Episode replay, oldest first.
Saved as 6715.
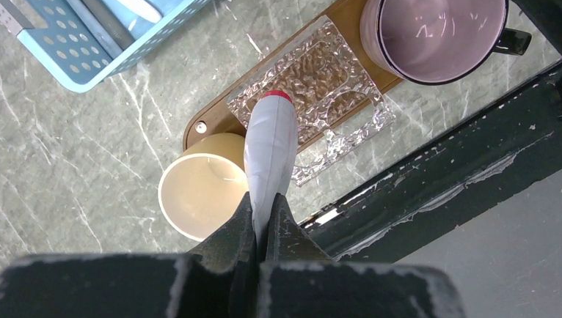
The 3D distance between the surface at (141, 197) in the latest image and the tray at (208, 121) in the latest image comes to 0.153 m.
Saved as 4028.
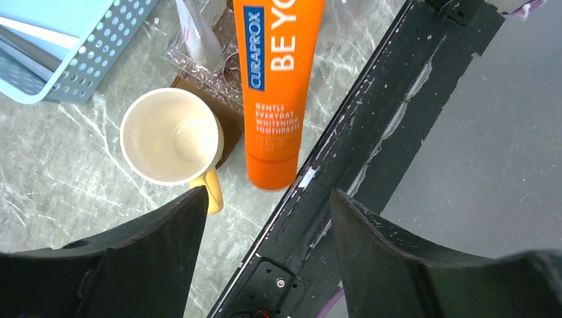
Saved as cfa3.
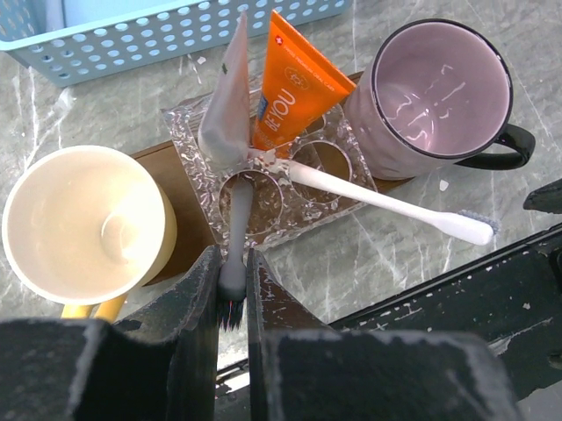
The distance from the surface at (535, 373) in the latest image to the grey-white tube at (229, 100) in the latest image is 0.361 m.
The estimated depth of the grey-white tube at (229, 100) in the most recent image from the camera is 0.155 m.
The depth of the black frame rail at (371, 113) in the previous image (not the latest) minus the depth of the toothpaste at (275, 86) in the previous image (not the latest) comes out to 0.270 m.
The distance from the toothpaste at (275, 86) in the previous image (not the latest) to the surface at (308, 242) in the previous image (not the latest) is 0.301 m.
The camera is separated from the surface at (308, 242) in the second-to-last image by 0.381 m.
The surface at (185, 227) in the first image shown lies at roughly 0.271 m from the camera.
